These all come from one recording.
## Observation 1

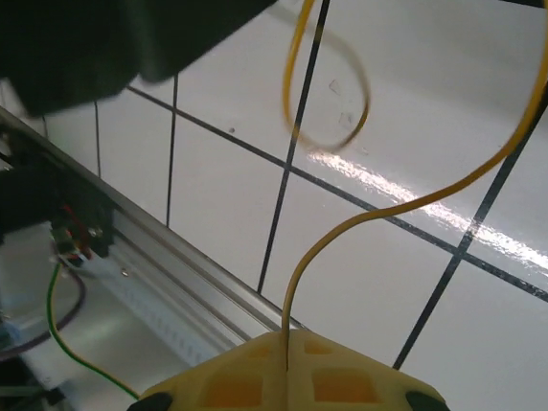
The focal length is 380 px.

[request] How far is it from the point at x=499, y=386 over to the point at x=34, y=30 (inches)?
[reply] 8.6 inches
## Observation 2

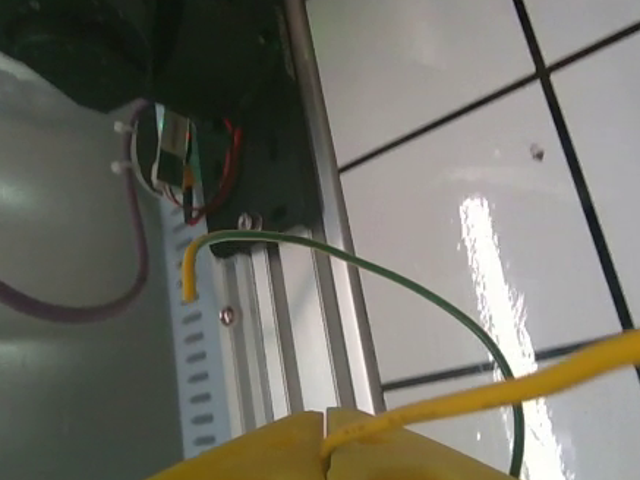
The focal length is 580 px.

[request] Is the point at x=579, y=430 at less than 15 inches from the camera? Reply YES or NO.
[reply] YES
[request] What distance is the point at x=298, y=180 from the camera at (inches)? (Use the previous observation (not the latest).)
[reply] 8.5 inches
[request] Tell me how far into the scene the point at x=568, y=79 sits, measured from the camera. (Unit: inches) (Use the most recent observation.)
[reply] 8.2 inches
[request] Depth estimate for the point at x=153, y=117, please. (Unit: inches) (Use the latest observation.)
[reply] 14.1 inches
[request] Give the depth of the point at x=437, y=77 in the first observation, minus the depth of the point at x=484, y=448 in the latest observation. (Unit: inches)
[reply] -2.3 inches
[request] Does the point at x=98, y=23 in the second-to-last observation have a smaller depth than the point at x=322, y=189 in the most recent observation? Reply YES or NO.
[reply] YES
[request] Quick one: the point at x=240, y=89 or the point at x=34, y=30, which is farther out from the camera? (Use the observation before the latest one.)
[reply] The point at x=240, y=89
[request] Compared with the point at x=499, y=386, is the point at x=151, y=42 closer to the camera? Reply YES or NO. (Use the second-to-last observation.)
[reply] YES
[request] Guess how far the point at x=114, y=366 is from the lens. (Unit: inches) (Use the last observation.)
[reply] 14.4 inches
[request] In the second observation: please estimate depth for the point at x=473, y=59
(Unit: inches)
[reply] 9.2 inches
